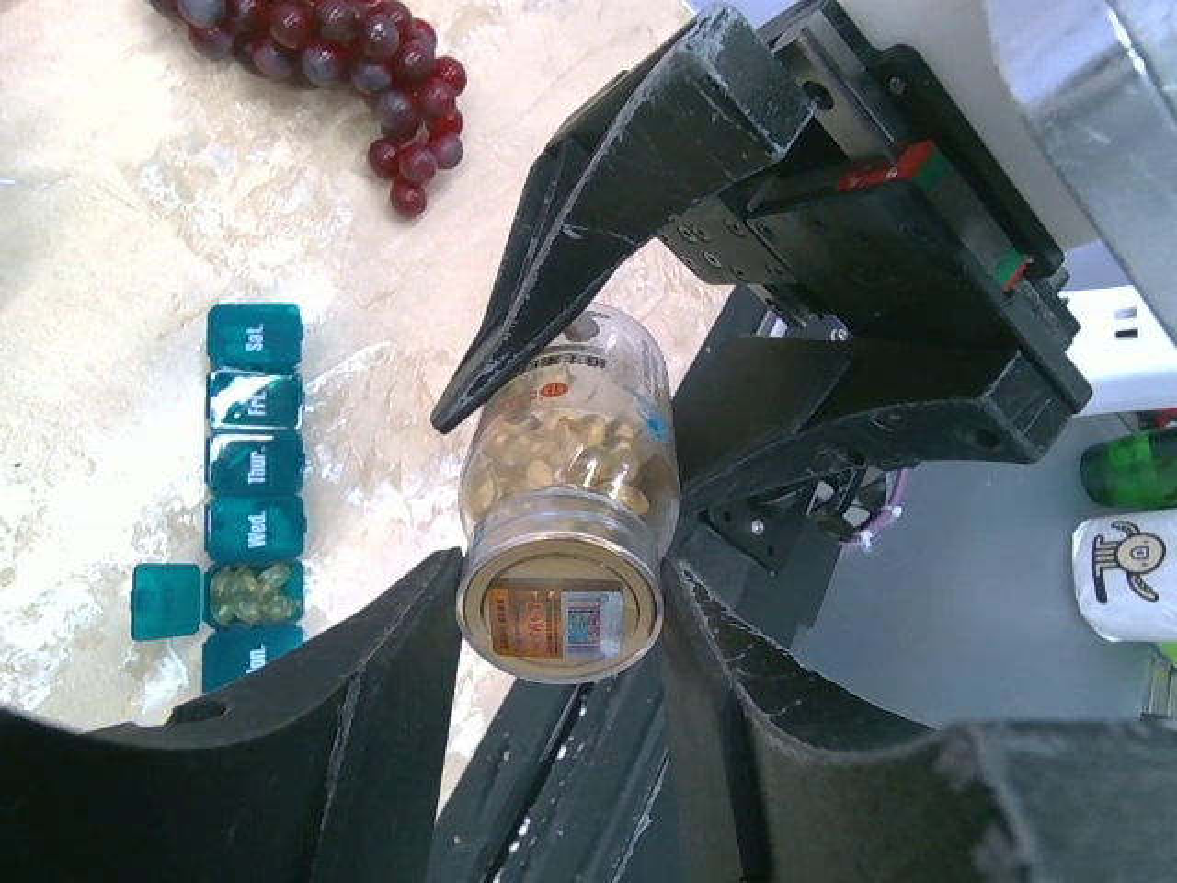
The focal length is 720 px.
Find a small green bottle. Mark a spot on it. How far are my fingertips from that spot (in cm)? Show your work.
Where the fingertips would meet: pixel (560, 566), depth ≈ 14.8 cm
Small green bottle: pixel (1130, 470), depth ≈ 64.2 cm
Forward = object depth - fingertip depth = 64.2 - 14.8 = 49.4 cm
Right of the fingertips ≈ 48.9 cm
Down from the fingertips ≈ -0.4 cm
Total distance = √(forward² + right² + down²) = √(49.4² + 48.9² + (-0.4)²) = 69.5 cm
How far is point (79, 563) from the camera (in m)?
0.295
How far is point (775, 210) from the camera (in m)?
0.146
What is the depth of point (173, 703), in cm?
30.1
